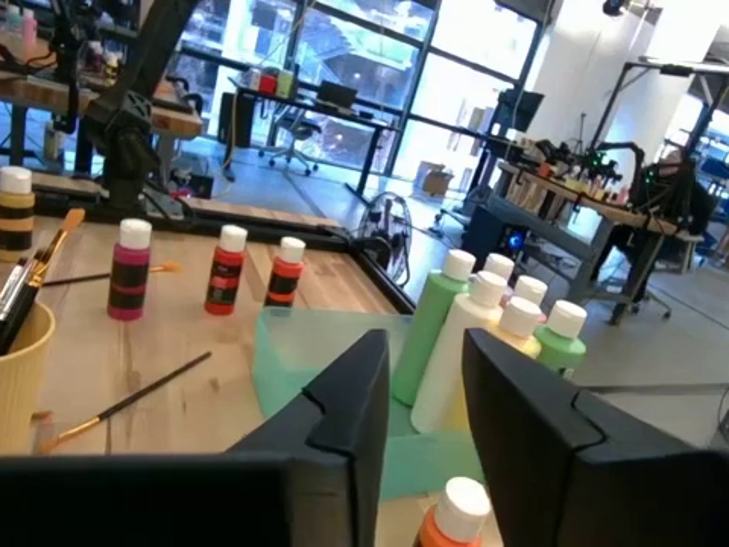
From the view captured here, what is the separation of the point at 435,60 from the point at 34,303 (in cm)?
509.2

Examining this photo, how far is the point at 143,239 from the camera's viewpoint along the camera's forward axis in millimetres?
484

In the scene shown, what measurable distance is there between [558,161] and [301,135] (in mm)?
2466

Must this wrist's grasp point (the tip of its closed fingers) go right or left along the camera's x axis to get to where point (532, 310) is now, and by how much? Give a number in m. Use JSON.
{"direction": "right", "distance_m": 0.115}

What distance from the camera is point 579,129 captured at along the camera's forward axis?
498.9cm

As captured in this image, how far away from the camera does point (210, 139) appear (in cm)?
449.1

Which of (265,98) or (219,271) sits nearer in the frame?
(219,271)

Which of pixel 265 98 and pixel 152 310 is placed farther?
pixel 265 98

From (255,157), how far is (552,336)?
15.507 feet

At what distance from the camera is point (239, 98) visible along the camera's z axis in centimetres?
431.2

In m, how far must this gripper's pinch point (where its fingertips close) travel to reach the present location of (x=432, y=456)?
0.294

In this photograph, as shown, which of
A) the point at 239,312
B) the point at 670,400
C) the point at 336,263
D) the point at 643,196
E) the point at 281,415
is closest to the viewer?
the point at 281,415

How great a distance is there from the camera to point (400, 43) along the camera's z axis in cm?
468.9

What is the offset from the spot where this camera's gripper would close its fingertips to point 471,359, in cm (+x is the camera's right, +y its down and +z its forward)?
(0.6, 0.0, -0.8)

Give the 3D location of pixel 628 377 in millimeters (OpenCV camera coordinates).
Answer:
(1516, 597, 2755)

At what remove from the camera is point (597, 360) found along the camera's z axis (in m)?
2.869

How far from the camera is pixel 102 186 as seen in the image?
0.714 metres

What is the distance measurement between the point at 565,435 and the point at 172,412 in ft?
1.324

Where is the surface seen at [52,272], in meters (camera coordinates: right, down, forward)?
(-0.339, -0.001, 0.552)

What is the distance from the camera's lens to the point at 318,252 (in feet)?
2.739

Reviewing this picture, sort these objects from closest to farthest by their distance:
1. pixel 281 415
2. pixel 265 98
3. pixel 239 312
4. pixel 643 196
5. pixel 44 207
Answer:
1. pixel 281 415
2. pixel 239 312
3. pixel 44 207
4. pixel 643 196
5. pixel 265 98

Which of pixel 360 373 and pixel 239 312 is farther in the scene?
pixel 239 312

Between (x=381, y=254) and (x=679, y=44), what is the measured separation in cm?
510.0

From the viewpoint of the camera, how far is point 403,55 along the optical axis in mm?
4737

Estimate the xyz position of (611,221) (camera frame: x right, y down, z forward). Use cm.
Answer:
(160.8, -34.2, 311.9)

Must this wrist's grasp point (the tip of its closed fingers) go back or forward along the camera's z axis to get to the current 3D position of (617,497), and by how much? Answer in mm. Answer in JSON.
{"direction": "back", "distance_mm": 58}

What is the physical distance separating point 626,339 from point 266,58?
3.764 metres
